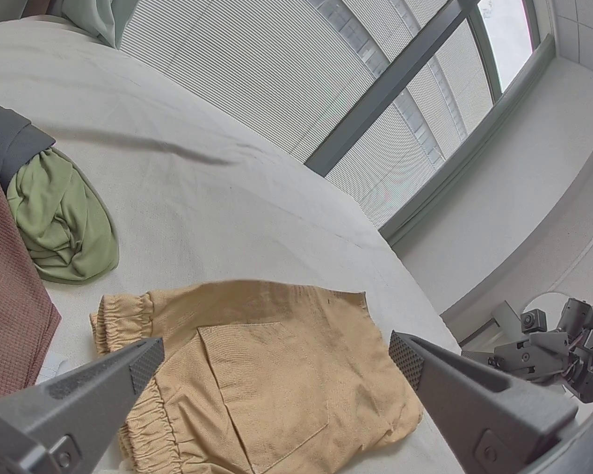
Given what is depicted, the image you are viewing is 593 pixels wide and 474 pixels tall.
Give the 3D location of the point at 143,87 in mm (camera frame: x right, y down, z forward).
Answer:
(-431, -425, 531)

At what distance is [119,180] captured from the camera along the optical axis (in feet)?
0.880

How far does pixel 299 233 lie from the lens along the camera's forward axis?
0.574m

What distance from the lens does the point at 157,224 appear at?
275 millimetres

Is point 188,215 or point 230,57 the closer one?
point 188,215

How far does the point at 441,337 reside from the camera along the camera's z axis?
0.820 m

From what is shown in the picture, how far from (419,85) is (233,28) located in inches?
46.43

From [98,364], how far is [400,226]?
85.32 inches

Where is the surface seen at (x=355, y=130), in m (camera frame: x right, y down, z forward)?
(0.366, -0.642, 1.376)

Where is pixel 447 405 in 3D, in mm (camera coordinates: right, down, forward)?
(46, 51, 58)

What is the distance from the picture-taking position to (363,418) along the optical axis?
252mm

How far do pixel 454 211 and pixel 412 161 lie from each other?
577 mm

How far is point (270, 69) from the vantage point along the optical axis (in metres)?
1.008

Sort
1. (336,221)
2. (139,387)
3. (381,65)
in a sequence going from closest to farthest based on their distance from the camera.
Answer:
(139,387), (336,221), (381,65)

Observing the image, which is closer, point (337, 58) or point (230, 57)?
point (230, 57)

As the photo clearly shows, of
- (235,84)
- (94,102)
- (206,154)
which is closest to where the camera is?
(94,102)

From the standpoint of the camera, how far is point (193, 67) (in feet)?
2.803

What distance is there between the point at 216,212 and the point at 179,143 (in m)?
0.199

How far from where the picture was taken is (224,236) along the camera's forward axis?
0.358 metres

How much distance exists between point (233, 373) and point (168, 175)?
31.6cm

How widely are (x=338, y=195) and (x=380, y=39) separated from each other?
0.947 m

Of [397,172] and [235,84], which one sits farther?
[397,172]

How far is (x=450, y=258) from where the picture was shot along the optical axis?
1.817 m
